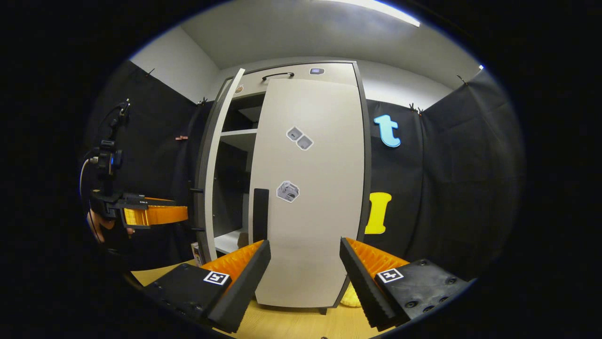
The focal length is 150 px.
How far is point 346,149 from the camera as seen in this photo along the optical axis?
0.329 meters

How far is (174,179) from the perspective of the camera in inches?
26.25

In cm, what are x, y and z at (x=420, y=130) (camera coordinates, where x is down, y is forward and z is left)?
(-37.8, 83.3, -91.2)

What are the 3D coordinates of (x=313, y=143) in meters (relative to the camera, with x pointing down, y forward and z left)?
(-0.078, 0.335, -0.027)

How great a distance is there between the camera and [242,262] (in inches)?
3.69

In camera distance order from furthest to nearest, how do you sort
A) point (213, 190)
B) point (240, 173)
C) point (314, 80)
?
point (240, 173) → point (213, 190) → point (314, 80)

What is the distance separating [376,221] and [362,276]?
3.117 ft

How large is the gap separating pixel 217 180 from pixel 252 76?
0.509 m

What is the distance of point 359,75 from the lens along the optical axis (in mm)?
373

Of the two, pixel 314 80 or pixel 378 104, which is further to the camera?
pixel 378 104

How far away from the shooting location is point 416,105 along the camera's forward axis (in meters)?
0.895

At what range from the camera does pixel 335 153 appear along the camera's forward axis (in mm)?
329

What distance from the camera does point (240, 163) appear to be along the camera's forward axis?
2.195ft

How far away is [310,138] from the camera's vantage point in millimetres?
337

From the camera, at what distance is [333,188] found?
0.321m

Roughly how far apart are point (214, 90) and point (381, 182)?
204.4 cm

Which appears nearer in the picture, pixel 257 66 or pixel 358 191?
pixel 358 191

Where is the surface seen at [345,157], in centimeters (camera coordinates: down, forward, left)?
(-4.1, 32.7, -10.1)

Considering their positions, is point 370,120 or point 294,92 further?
point 370,120

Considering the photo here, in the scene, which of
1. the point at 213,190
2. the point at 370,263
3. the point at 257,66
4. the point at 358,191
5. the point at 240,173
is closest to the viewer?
the point at 370,263

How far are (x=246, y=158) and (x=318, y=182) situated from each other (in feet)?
1.688

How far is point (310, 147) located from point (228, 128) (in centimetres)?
42.5

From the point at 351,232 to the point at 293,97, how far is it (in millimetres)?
413
